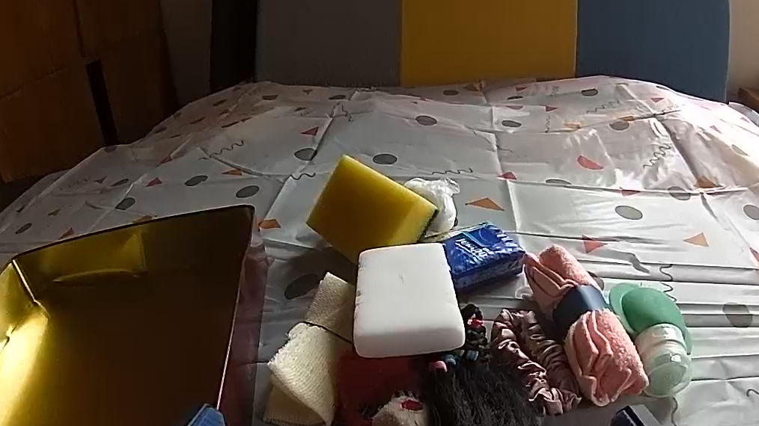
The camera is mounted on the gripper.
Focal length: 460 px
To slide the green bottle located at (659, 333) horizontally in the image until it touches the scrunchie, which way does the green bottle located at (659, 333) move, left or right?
Left.
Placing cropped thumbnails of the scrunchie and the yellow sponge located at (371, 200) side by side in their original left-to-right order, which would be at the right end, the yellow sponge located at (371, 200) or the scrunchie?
The scrunchie.
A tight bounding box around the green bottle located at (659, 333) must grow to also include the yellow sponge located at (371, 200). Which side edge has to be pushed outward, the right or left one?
Left.
